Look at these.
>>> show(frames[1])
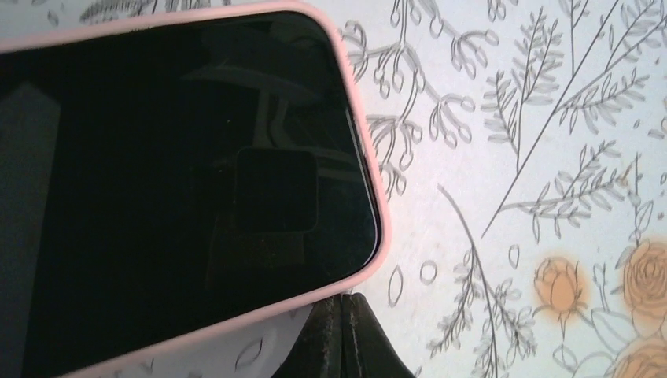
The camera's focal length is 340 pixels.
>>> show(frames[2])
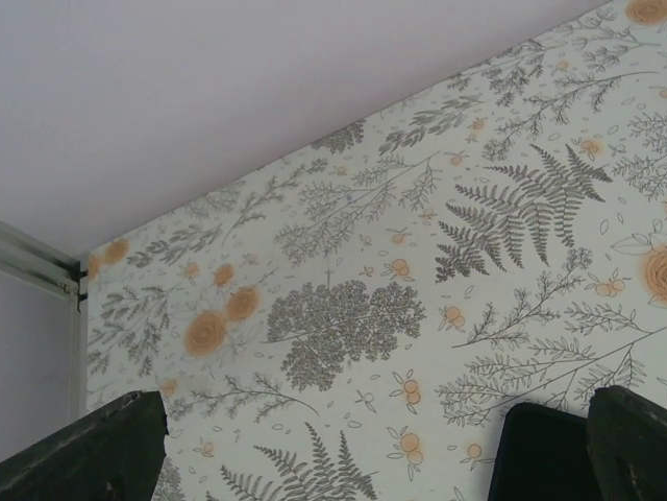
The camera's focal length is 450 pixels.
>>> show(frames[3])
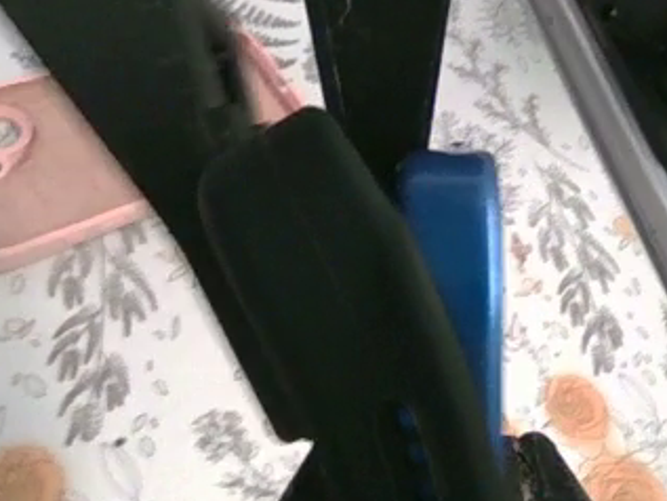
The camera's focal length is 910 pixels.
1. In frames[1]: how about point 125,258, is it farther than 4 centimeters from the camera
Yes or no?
Yes.
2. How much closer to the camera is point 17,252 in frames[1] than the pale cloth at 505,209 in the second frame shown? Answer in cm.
27.9 centimeters.
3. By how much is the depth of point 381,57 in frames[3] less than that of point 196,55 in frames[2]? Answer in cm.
25.4 centimeters.
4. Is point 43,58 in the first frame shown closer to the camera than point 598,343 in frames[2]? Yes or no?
Yes.
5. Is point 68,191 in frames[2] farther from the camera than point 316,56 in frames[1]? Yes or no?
Yes.
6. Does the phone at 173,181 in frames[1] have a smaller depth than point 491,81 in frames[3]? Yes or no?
Yes.
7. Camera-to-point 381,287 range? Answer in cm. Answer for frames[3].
6.8 centimeters.
